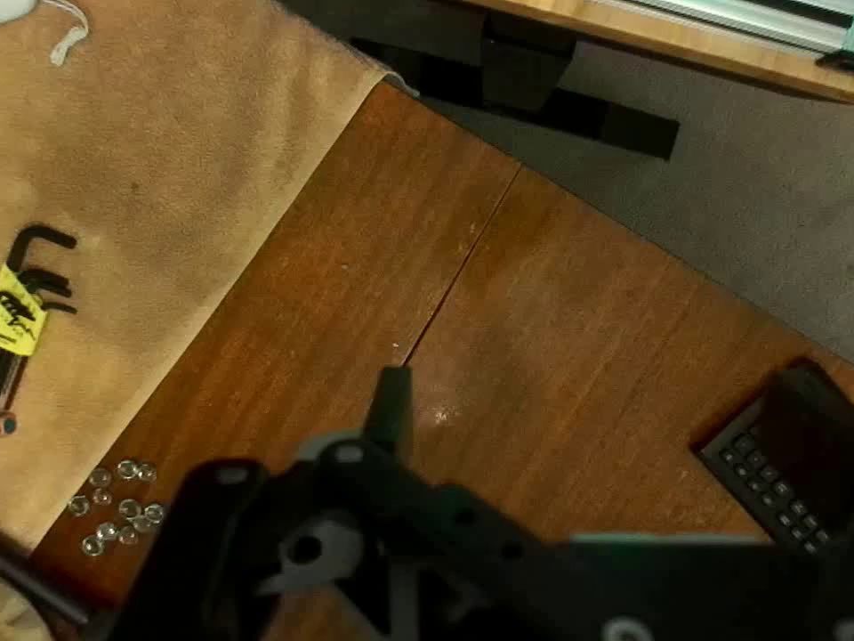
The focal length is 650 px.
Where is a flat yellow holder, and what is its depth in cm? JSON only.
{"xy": [12, 326], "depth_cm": 60.2}
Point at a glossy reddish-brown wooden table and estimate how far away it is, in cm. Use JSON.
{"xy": [581, 357], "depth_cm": 61.2}
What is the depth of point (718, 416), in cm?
61.8
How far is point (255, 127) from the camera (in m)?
0.581
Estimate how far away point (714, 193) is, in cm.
133.1
